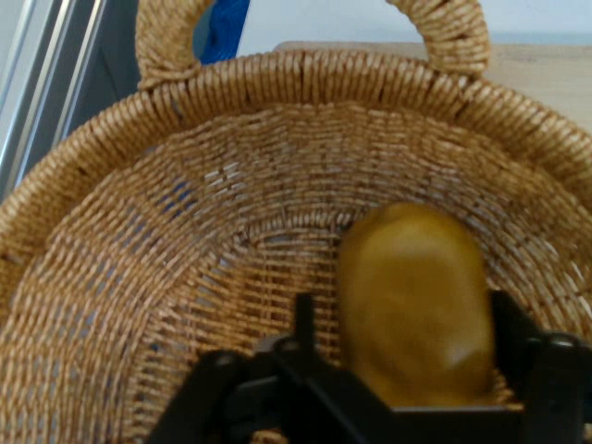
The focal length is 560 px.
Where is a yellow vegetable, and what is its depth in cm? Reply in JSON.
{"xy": [416, 323], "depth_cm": 18.0}
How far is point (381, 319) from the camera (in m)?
0.186
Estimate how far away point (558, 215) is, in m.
0.188
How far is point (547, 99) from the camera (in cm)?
24.2
